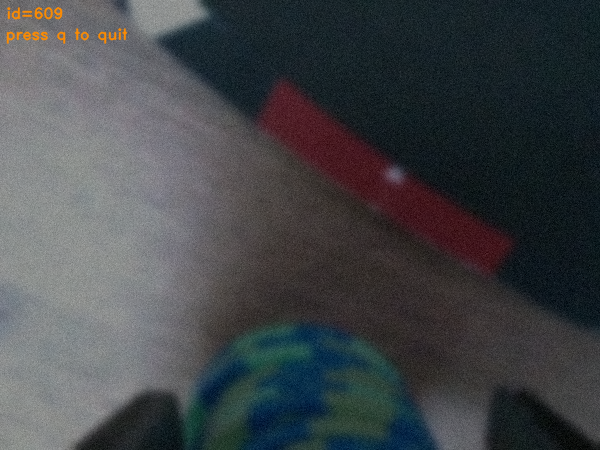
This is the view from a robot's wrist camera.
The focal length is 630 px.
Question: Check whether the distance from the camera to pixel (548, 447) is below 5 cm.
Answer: No.

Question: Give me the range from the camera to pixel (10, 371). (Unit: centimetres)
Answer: Approximately 11.4 cm.

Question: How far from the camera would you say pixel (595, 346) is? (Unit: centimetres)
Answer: Approximately 10.4 cm.

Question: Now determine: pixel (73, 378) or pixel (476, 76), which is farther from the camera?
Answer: Pixel (73, 378).

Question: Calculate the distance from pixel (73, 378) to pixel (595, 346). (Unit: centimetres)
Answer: Approximately 9.0 cm.

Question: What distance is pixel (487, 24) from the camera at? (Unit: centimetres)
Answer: Approximately 8.8 cm.

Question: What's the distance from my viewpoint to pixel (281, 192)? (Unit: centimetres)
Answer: Approximately 10.1 cm.

